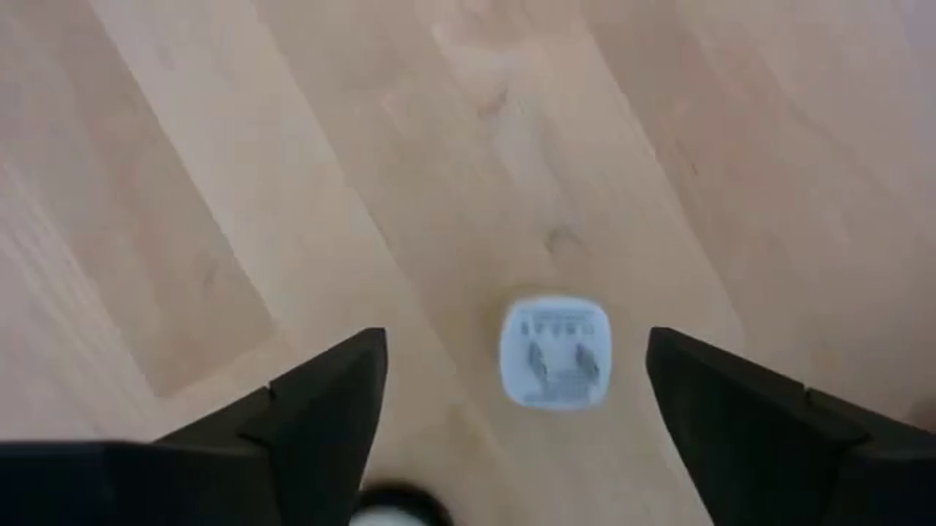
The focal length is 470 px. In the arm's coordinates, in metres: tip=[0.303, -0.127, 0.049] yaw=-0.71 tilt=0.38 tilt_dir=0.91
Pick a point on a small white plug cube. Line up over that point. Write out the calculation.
Small white plug cube: pixel (553, 351)
Where the gripper would land: (506, 328)
Error right in the image ≈ 0.014 m
Error up in the image ≈ -0.007 m
Image right, in the arm's axes = (cos(yaw), sin(yaw)) = (cos(-0.71), sin(-0.71)) = (0.758, -0.652)
Image up, in the arm's axes = (-sin(yaw), cos(yaw)) = (0.652, 0.758)
Move = error right × image right + error up × image up = 0.014 × (0.758, -0.652) + (-0.007) × (0.652, 0.758) = (0.006, -0.014) m
Target = tip + move = (0.303, -0.127) + (0.006, -0.014) = (0.309, -0.141) m
Distance to move = √(0.006² + (-0.014)²) = 0.015 m
Already lined up (within 0.02 m)? 0.015 < 0.02, so yes
